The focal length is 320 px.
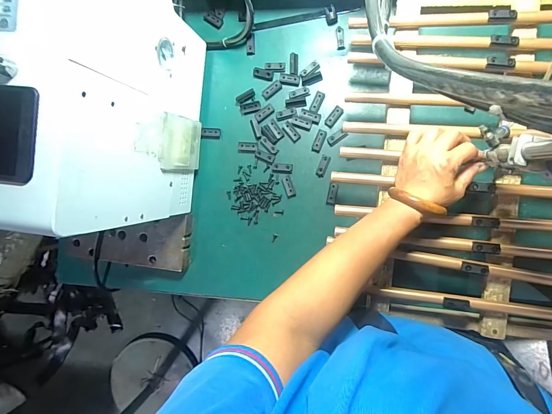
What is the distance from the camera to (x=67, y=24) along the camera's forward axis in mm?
320

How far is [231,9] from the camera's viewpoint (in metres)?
0.558

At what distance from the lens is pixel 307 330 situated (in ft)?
1.097

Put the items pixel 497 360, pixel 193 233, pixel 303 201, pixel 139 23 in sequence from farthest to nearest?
pixel 193 233
pixel 303 201
pixel 139 23
pixel 497 360

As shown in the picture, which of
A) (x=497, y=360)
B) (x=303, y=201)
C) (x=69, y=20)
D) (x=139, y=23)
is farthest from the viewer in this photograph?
(x=303, y=201)

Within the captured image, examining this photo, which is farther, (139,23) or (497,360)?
(139,23)

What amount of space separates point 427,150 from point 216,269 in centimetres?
41.8

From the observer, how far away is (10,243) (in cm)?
101.0

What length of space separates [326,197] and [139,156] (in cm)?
28.8

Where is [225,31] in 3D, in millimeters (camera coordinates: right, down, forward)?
(-85, -311, 553)

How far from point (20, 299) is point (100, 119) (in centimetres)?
186.3

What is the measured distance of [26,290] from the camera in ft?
5.729

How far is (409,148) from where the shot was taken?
1.388 feet

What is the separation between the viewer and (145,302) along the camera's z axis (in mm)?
1737

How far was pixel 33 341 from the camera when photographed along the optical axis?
1859mm

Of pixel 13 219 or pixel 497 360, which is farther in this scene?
pixel 13 219

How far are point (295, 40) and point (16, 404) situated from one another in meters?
2.396

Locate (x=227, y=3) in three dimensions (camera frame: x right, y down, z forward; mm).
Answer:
(-84, -367, 560)

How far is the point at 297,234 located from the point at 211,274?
7.14 inches

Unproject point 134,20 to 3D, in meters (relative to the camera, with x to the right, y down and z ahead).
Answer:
(-0.170, -0.226, 0.390)

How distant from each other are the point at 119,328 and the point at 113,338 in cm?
7.6

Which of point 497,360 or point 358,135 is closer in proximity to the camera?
point 497,360

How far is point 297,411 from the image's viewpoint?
0.805 ft
